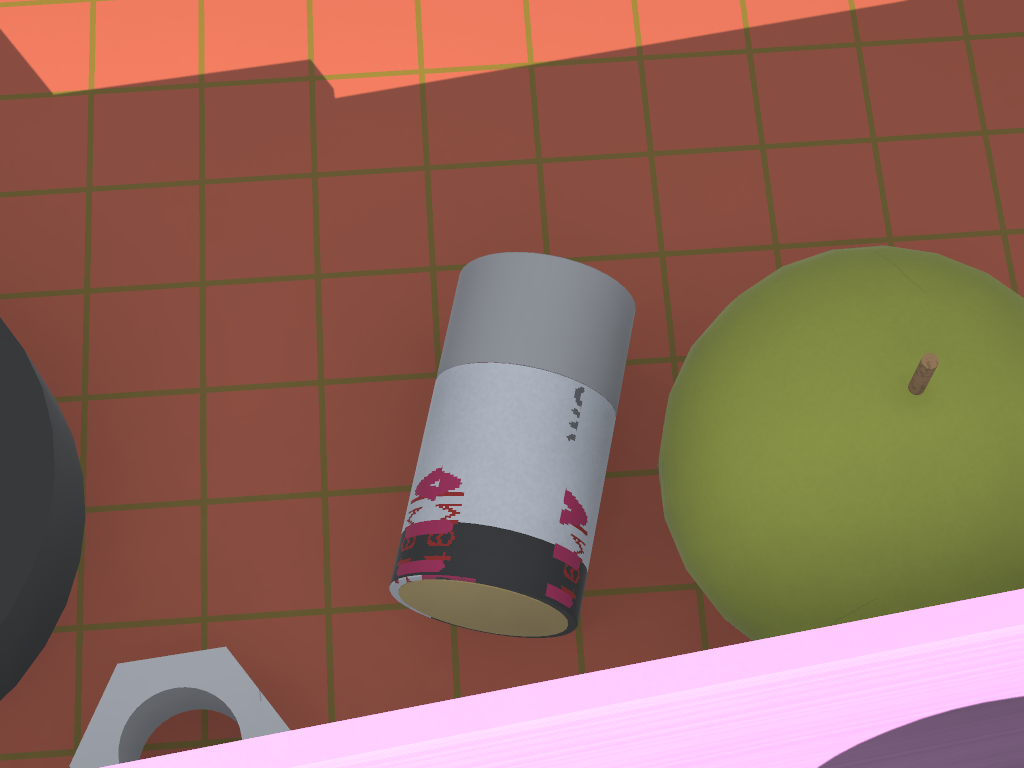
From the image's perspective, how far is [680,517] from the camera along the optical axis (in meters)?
0.30

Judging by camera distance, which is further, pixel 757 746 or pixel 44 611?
pixel 44 611

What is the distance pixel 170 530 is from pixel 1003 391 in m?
0.15

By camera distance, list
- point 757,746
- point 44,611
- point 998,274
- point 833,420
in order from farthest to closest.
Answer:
point 998,274 > point 44,611 > point 833,420 > point 757,746

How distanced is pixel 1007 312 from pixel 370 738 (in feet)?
0.44

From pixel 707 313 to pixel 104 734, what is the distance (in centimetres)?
13.7

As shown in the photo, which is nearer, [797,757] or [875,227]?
[797,757]

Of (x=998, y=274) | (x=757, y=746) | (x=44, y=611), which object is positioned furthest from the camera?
(x=998, y=274)

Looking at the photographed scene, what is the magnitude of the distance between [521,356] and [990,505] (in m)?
0.08

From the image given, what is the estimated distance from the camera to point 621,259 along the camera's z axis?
361 mm

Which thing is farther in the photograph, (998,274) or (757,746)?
(998,274)

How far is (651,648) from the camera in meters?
0.33

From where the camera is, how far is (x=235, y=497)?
343 millimetres

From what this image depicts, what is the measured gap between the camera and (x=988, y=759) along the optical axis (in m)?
0.30

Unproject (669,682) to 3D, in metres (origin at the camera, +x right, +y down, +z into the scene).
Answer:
(0.018, 0.033, 0.207)

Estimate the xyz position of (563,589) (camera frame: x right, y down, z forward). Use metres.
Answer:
(0.009, 0.034, 0.309)

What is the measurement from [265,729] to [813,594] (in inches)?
3.73

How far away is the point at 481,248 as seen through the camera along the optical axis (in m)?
0.36

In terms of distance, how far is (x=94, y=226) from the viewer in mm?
365

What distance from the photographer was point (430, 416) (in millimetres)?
325

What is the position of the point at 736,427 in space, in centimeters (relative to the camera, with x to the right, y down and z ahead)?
(3.5, 0.7, 28.6)

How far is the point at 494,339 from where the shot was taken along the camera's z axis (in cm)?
32.0

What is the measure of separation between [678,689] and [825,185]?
18.1cm
